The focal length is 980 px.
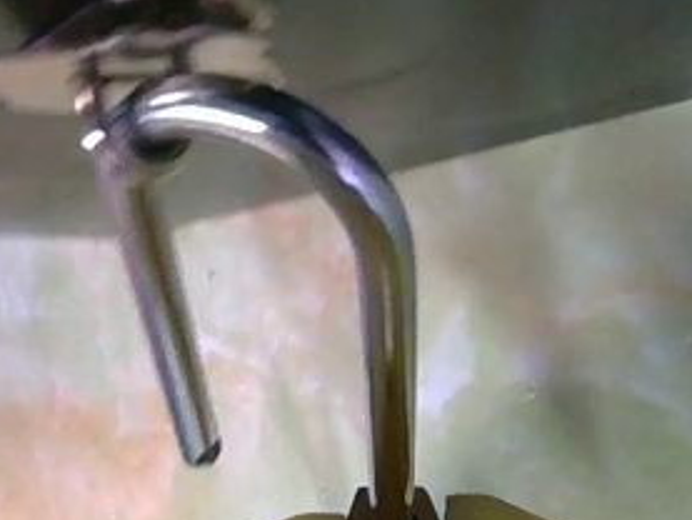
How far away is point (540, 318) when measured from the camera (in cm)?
11.1

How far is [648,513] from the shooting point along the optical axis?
3.94 inches

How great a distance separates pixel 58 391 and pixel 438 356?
0.375 feet

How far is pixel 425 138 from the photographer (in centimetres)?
10.7

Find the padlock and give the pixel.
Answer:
(390, 326)

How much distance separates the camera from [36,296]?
8.70 inches

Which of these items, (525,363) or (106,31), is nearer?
(106,31)

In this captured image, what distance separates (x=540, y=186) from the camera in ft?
0.36

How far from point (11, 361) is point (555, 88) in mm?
176

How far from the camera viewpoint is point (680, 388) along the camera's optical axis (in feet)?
0.32

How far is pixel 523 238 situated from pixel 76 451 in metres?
0.12

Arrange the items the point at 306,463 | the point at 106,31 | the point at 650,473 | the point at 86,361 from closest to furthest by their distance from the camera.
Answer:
the point at 106,31 < the point at 650,473 < the point at 306,463 < the point at 86,361

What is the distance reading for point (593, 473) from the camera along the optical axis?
105mm

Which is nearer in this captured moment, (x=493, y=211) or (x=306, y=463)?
(x=493, y=211)

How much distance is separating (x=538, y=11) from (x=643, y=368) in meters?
0.05

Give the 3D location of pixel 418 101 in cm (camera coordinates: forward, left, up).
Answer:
(9.1, -0.7, 1.5)

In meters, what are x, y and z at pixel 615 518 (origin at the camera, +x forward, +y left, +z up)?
(0.103, -0.028, -0.027)

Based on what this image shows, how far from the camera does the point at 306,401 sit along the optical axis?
0.474ft
